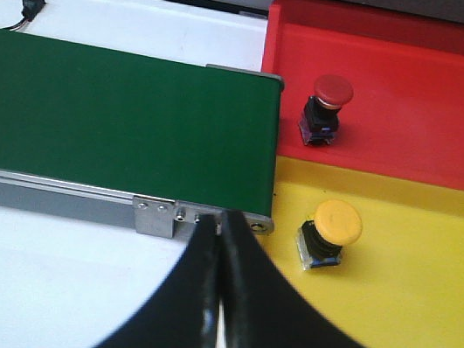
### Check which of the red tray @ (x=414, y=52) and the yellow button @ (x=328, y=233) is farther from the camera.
The more distant is the red tray.

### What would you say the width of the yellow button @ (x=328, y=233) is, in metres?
The yellow button @ (x=328, y=233): about 0.038 metres.

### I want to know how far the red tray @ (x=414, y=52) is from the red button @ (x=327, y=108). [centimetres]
About 22.9 centimetres, straight-line.

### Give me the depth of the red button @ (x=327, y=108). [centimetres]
Its depth is about 41.6 centimetres.

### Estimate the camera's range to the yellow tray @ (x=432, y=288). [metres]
It's about 0.386 metres away.

